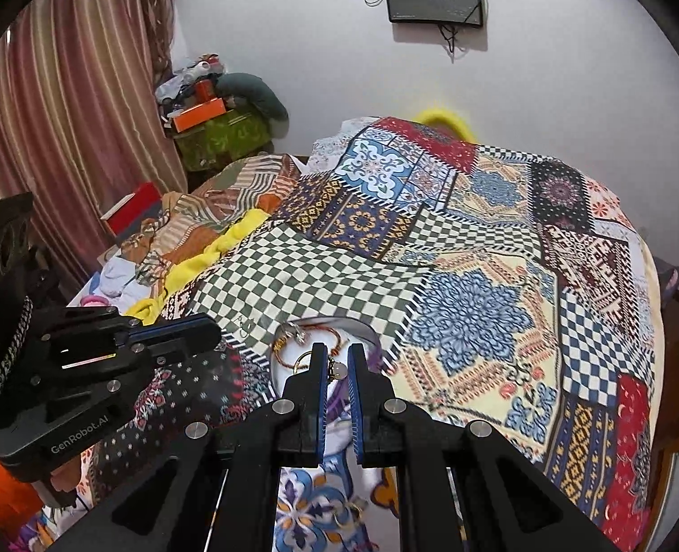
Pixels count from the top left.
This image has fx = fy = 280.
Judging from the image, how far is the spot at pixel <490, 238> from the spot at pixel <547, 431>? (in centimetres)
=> Roughly 28.0 centimetres.
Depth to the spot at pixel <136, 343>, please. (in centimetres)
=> The camera is 10.8 centimetres from the spot at pixel <136, 343>.
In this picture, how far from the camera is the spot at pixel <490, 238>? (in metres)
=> Estimated at 0.360 metres.
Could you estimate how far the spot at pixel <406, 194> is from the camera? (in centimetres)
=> Estimated at 45.4 centimetres.
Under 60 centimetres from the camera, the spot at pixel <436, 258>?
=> yes
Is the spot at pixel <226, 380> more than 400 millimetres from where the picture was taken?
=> no
